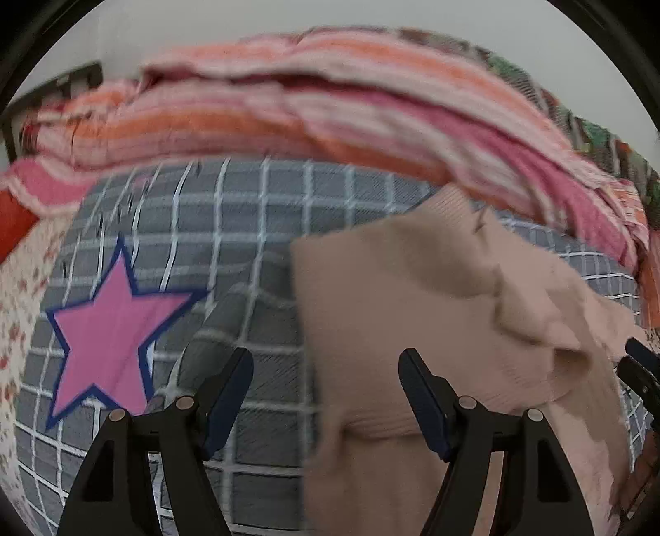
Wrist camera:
Quick sanity check: the spot at [275, 230] more than 100 millimetres out from the camera? Answer yes or no. Yes.
Quick one: depth of the spot at [215, 138] (millimeters)? It's 263 millimetres away.
I want to know how far the spot at [215, 138] is from the spot at [367, 244]. In millimeters, please. Just about 241 millimetres.
Under 100 millimetres from the camera, the spot at [159, 115]? Answer yes or no. No.
